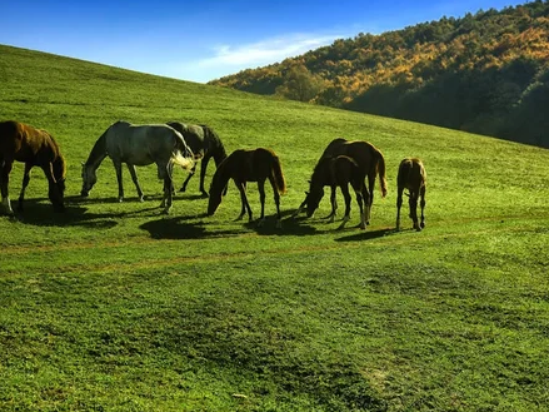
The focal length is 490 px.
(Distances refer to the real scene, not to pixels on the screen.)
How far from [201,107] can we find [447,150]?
17.5 metres

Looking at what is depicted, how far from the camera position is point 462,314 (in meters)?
8.57

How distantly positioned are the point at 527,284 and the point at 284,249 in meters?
5.19

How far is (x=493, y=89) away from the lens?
70.0 m

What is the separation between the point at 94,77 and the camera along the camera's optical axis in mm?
40994

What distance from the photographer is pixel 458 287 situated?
384 inches

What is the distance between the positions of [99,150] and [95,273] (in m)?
8.41

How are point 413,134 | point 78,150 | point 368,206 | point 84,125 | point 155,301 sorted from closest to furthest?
point 155,301 → point 368,206 → point 78,150 → point 84,125 → point 413,134

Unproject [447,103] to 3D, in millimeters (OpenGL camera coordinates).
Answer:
(26337, 15748, -76088)

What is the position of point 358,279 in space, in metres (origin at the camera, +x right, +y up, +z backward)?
(1.65, -1.46, -9.88)

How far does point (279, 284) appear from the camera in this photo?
931cm

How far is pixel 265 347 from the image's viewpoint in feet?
23.2

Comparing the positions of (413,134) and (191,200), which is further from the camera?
(413,134)

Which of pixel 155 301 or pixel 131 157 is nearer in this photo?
pixel 155 301

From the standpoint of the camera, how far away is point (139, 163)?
1616 centimetres

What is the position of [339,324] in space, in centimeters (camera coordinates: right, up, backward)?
(102, -188, -791)

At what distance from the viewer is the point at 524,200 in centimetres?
2089

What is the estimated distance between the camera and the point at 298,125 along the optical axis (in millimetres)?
34754

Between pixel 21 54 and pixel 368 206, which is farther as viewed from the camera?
pixel 21 54

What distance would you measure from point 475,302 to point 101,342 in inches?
254

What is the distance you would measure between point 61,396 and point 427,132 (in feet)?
125

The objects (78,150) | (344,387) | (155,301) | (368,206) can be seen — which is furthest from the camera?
(78,150)

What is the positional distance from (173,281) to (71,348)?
2.78 meters
